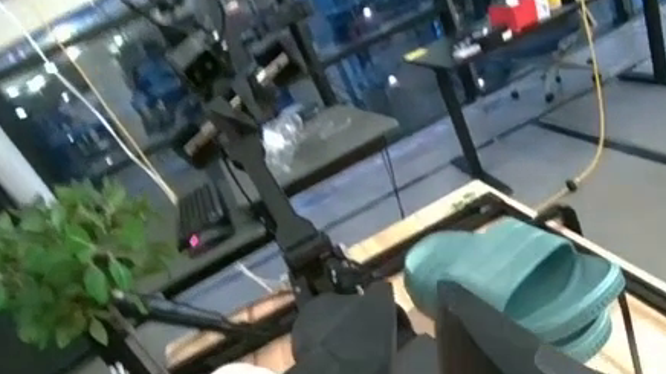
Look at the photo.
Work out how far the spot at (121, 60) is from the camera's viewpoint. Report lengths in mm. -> It's 3582 millimetres away.
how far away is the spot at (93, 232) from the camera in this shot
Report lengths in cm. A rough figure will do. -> Close to 60 centimetres.
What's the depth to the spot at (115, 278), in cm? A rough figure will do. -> Somewhere near 59 centimetres.
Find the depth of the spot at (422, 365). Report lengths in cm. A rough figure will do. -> The spot at (422, 365) sits about 41 centimetres away.
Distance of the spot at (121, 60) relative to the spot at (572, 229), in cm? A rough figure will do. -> About 345 centimetres, straight-line.
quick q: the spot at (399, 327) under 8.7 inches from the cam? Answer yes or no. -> No
